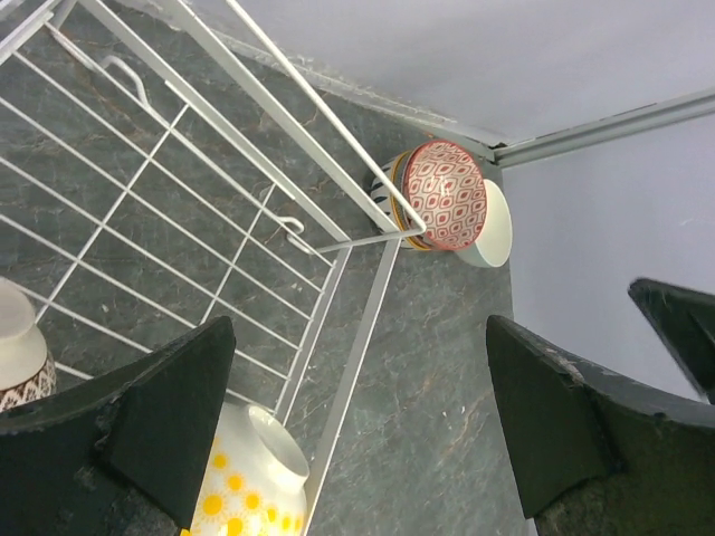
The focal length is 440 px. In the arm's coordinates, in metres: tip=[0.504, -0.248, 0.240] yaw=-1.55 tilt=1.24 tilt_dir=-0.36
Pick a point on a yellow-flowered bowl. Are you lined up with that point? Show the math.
Yellow-flowered bowl: pixel (251, 491)
Spot straight below the gripper: (125, 339)
Gap right in the picture ~ 0.018 m
Gap up in the picture ~ -0.075 m
Picture right, in the arm's axes = (cos(yaw), sin(yaw)) = (cos(-1.55), sin(-1.55)) = (0.021, -1.000)
Picture up, in the arm's axes = (-sin(yaw), cos(yaw)) = (1.000, 0.021)
Move = gap right * picture right + gap up * picture up = 0.018 * (0.021, -1.000) + (-0.075) * (1.000, 0.021) = (-0.075, -0.020) m
New position = tip + move = (0.504, -0.248) + (-0.075, -0.020) = (0.429, -0.268) m
Distance to move = sqrt((-0.075)**2 + (-0.020)**2) = 0.078 m
Lined up (within 0.02 m)? 0.078 >= 0.02, so no
